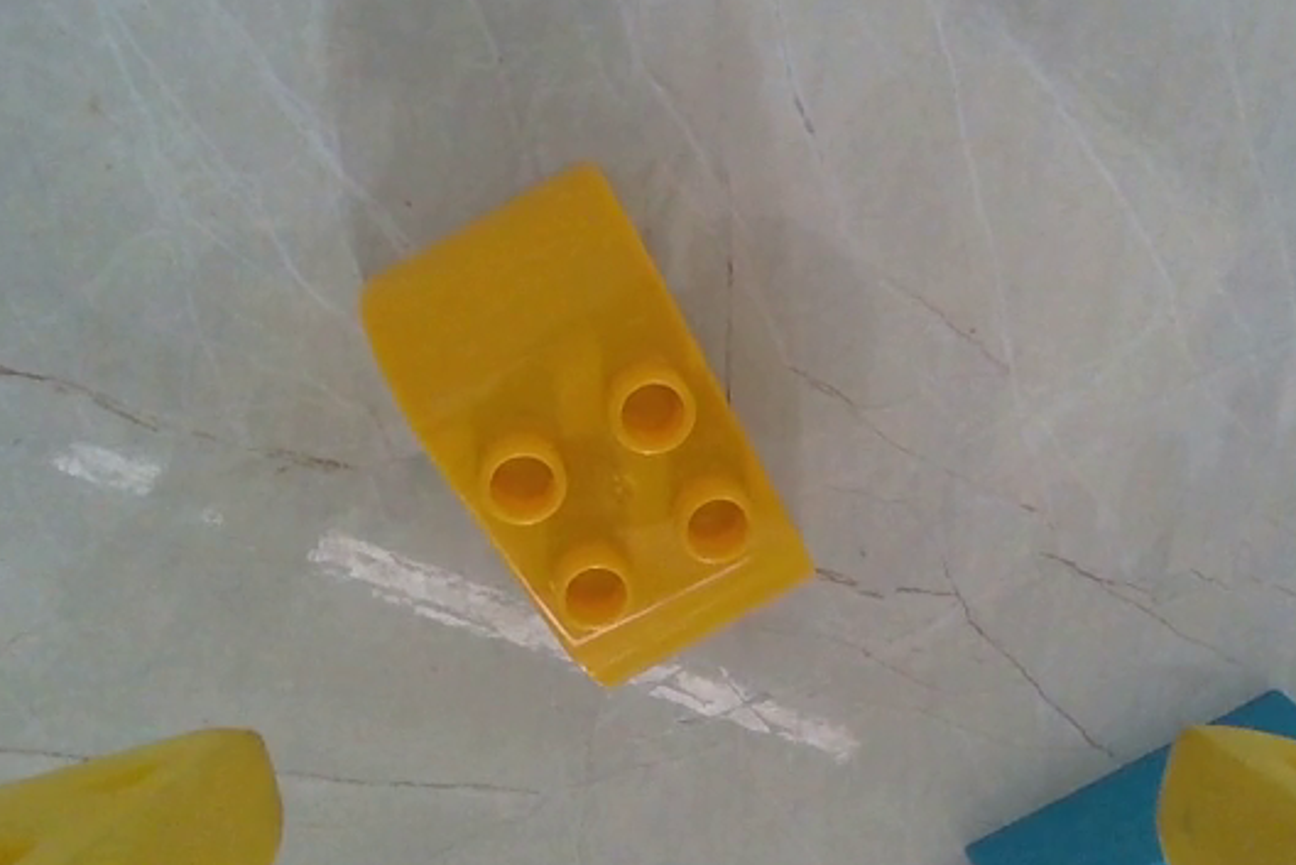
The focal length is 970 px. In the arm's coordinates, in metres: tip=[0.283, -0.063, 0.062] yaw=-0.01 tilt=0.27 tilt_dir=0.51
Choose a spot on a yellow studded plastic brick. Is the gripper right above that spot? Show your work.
Yellow studded plastic brick: pixel (591, 425)
Where the gripper would land: (661, 626)
Offset right in the picture: about -0.007 m
Offset up in the picture: about 0.028 m
Picture right, in the arm's axes = (cos(yaw), sin(yaw)) = (cos(-0.01), sin(-0.01)) = (1.000, -0.010)
Picture up, in the arm's axes = (-sin(yaw), cos(yaw)) = (0.010, 1.000)
Move = offset right * picture right + offset up * picture up = -0.007 * (1.000, -0.010) + 0.028 * (0.010, 1.000) = (-0.007, 0.028) m
New position = tip + move = (0.283, -0.063) + (-0.007, 0.028) = (0.276, -0.035) m
Distance to move = sqrt((-0.007)^2 + 0.028^2) = 0.029 m
Lined up (within 0.02 m)? 0.029 >= 0.02, so no
